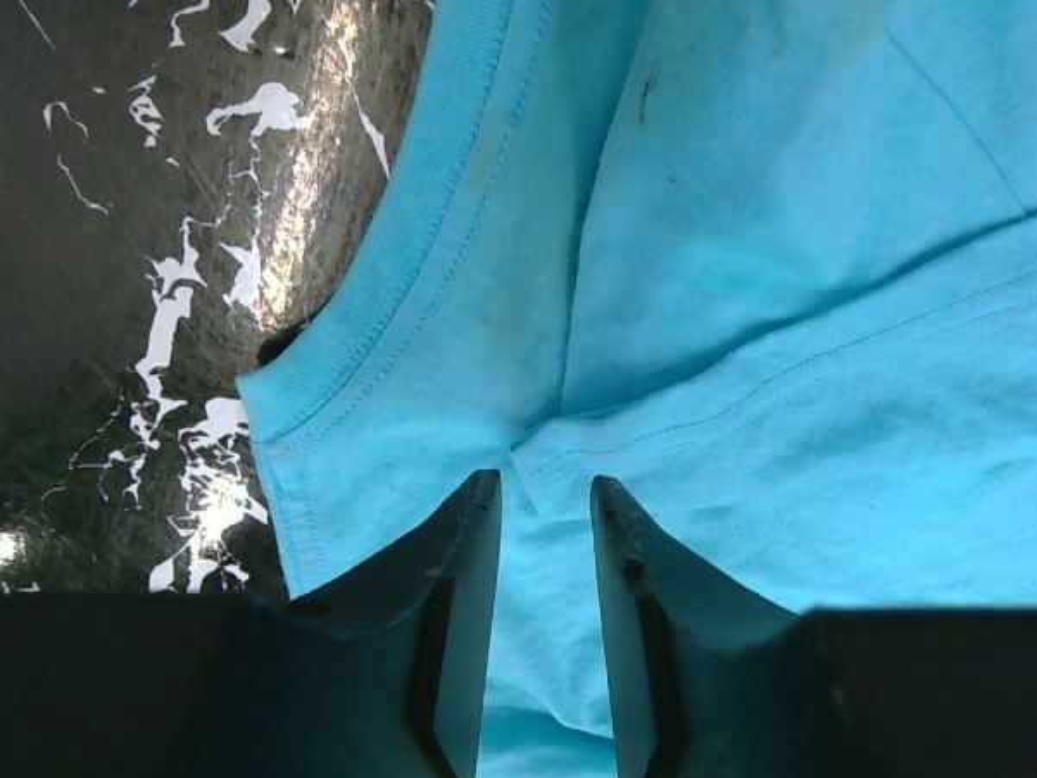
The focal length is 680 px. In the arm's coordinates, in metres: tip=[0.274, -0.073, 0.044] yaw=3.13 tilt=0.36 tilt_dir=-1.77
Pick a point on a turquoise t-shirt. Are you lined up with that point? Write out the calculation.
Turquoise t-shirt: pixel (746, 252)
Going straight down, the gripper lands at: (540, 432)
Offset right in the image ≈ 0.048 m
Offset up in the image ≈ 0.045 m
Image right, in the arm's axes = (cos(yaw), sin(yaw)) = (cos(3.13), sin(3.13)) = (-1.000, 0.012)
Image up, in the arm's axes = (-sin(yaw), cos(yaw)) = (-0.012, -1.000)
Move = offset right × image right + offset up × image up = 0.048 × (-1.000, 0.012) + 0.045 × (-0.012, -1.000) = (-0.049, -0.044) m
New position = tip + move = (0.274, -0.073) + (-0.049, -0.044) = (0.225, -0.117) m
Length of the move = √((-0.049)² + (-0.044)²) = 0.066 m
Lined up (within 0.02 m)? 0.066 ≥ 0.02, so no
